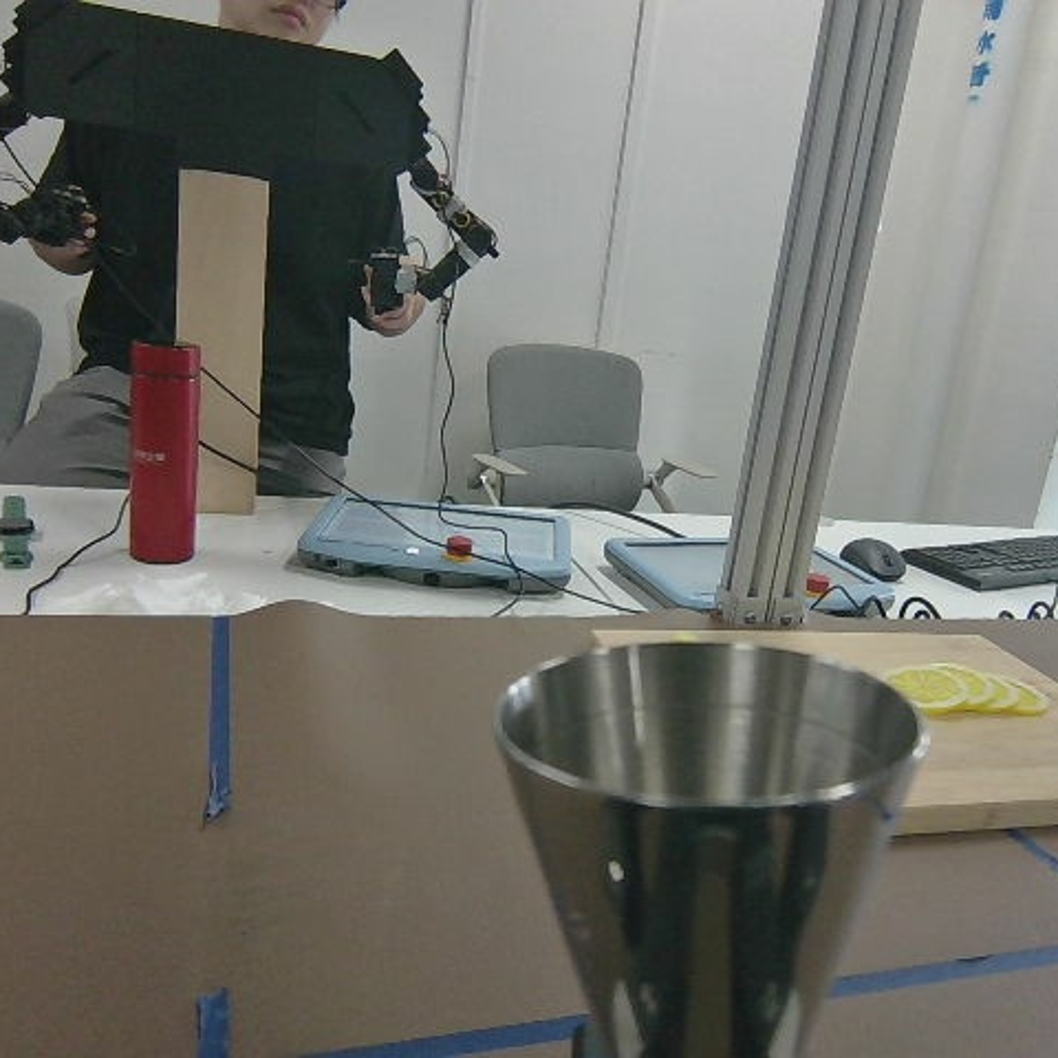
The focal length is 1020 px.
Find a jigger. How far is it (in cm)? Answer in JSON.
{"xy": [708, 909], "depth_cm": 10.1}
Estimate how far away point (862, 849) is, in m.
0.107
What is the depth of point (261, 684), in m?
0.595
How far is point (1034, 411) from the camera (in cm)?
251.3
